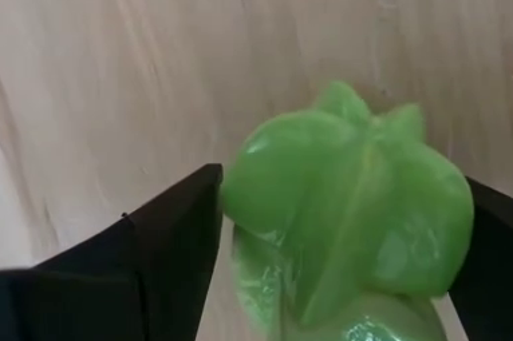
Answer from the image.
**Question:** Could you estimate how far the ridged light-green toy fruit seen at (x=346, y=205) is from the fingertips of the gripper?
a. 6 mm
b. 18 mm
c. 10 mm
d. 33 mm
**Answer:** d.

